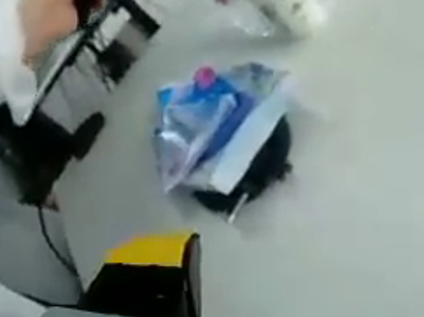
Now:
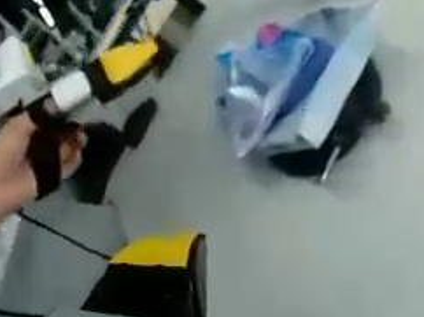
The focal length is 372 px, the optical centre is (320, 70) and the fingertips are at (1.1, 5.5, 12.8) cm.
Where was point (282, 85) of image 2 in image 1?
[205, 134]
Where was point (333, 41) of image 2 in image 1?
[254, 98]
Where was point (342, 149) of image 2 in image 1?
[249, 196]
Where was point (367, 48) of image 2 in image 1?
[277, 113]
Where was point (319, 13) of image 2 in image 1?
[249, 66]
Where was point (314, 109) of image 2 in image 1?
[227, 160]
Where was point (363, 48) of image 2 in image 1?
[274, 113]
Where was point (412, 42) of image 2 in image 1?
[324, 107]
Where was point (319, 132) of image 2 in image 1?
[229, 181]
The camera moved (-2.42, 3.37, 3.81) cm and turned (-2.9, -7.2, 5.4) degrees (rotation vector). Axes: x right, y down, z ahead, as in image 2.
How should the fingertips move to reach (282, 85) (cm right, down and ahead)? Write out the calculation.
Match in image 1: (205, 134)
Lens distortion: too large to triangulate
Depth ~ 26.3 cm
Right of the camera = (x - centre x) * depth / focal length = (282 - 320) * 26.3 / 372 = -2.7 cm
Down from the camera = (y - centre y) * depth / focal length = (85 - 70) * 26.3 / 372 = 1.1 cm
Offset = (right, down, depth) - fingertips = (-2.7, 1.1, 26.3) - (1.1, 5.5, 12.8) = (-3.8, -4.4, 13.5) cm
Between the fingers? no
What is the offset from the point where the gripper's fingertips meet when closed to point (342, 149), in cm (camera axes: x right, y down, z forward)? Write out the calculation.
Match in image 1: (249, 196)
Lens distortion: too large to triangulate
Depth ~ 23.4 cm
Right of the camera = (x - centre x) * depth / focal length = (342 - 320) * 23.4 / 372 = 1.4 cm
Down from the camera = (y - centre y) * depth / focal length = (149 - 70) * 23.4 / 372 = 5.0 cm
Offset = (right, down, depth) - fingertips = (1.4, 5.0, 23.4) - (1.1, 5.5, 12.8) = (0.3, -0.5, 10.6) cm
Between the fingers? no
